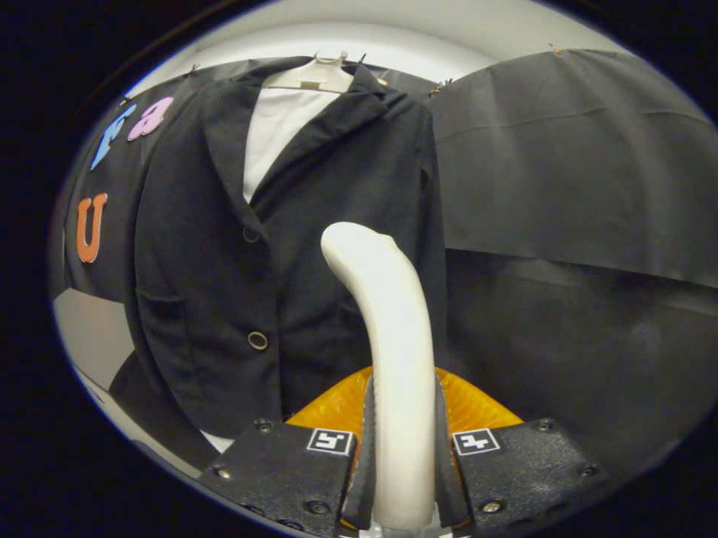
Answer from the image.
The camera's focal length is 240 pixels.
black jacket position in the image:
(x=283, y=247)
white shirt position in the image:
(x=275, y=130)
